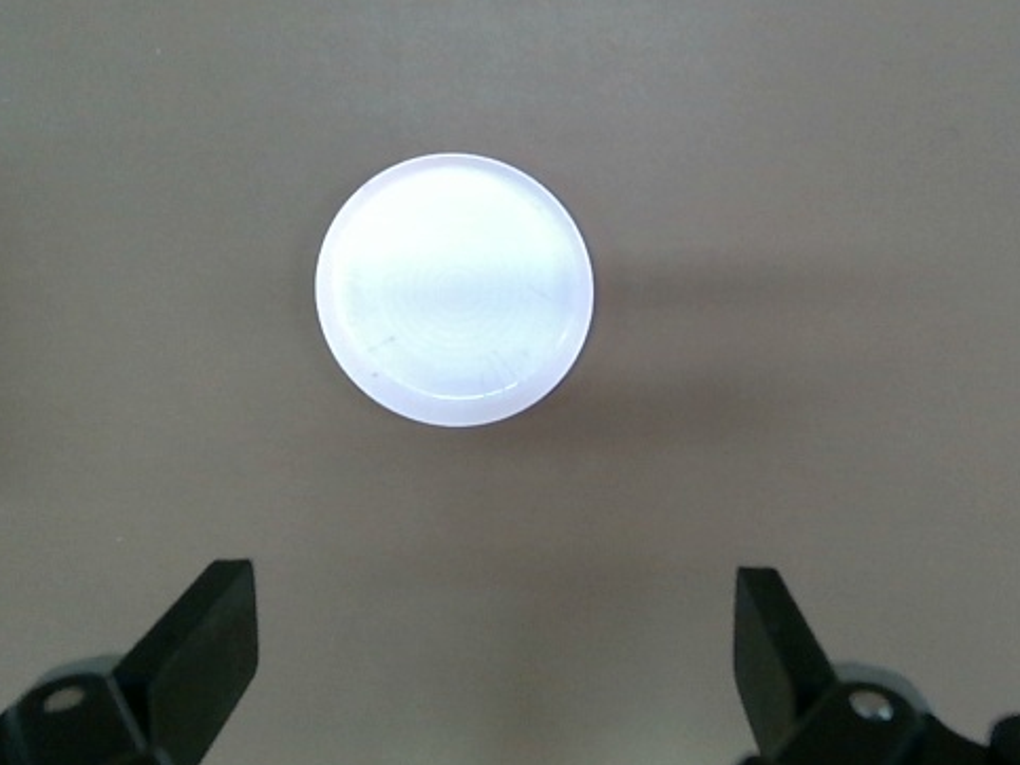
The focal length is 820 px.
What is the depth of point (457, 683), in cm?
61.5
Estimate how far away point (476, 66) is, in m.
0.537
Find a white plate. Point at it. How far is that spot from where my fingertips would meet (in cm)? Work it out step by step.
Where the fingertips would meet: pixel (502, 586), depth ≈ 16.4 cm
White plate: pixel (455, 290), depth ≈ 56.0 cm
Forward = object depth − fingertip depth = 56.0 − 16.4 = 39.6 cm
Right of the fingertips ≈ -5.9 cm
Down from the fingertips ≈ -5.8 cm
Total distance = √(forward² + right² + down²) = √(39.6² + (-5.9)² + (-5.8)²) = 40.5 cm
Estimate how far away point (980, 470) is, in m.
0.584
